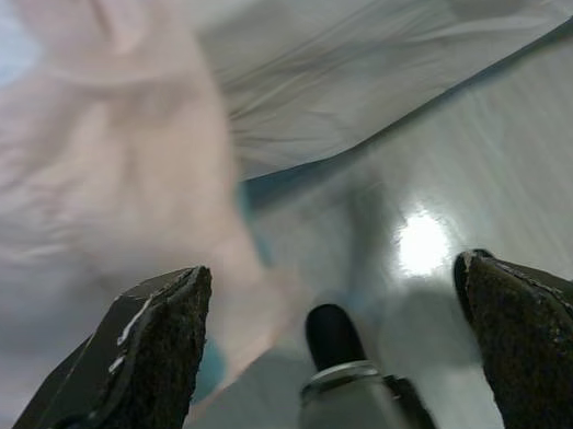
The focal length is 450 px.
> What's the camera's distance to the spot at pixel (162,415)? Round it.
8 centimeters.
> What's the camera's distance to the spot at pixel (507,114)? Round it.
64 centimeters.
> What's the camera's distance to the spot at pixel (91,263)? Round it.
13 centimeters.
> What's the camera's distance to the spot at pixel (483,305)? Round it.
10 centimeters.
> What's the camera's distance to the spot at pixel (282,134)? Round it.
36 centimeters.
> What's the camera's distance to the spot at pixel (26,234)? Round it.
12 centimeters.
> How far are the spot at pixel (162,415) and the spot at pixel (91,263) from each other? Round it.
7 centimeters.
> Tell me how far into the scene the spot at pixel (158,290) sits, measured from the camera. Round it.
9 centimeters.
